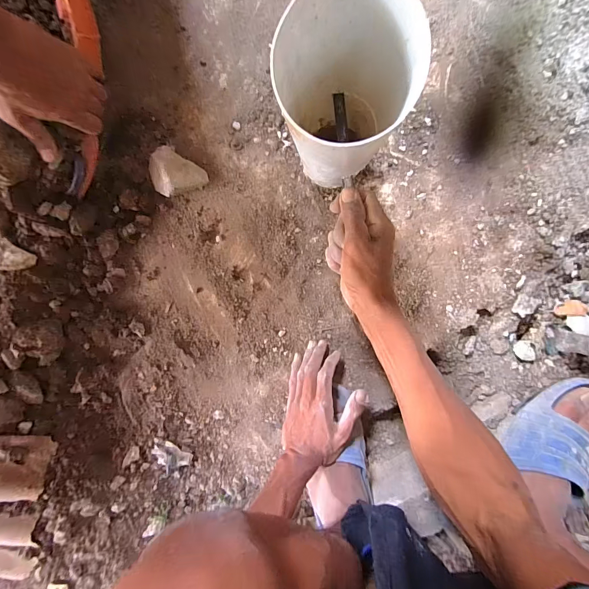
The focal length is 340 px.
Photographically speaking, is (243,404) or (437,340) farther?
(243,404)

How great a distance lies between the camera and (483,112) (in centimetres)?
47.5

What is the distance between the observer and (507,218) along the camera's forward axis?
0.48 m

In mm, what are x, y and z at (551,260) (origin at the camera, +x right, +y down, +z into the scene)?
(374, -49, 485)

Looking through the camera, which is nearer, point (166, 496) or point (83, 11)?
point (83, 11)

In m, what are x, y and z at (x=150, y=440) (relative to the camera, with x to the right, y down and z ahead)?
(-0.251, 0.255, 0.589)

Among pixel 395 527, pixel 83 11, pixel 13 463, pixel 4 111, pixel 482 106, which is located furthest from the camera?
pixel 13 463

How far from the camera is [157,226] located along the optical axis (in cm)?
55.6

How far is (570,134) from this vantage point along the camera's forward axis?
0.46m

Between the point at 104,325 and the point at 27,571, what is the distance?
0.44 meters

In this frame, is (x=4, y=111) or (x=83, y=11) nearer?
(x=4, y=111)

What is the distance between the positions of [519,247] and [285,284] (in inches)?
13.74

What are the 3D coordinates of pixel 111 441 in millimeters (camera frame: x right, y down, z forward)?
(-321, 259, 595)

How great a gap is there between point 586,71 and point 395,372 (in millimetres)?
487

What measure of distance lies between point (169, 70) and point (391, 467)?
71.8 centimetres

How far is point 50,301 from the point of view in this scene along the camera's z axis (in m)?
0.54

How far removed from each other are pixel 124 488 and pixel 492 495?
0.56 m

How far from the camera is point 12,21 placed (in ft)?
1.09

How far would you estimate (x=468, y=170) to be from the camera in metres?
0.49

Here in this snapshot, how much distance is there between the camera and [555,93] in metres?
0.46

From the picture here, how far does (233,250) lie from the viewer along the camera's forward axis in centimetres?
54.1

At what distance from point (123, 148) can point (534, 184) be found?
624mm

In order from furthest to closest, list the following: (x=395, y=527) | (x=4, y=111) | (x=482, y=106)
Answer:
(x=482, y=106) > (x=4, y=111) > (x=395, y=527)
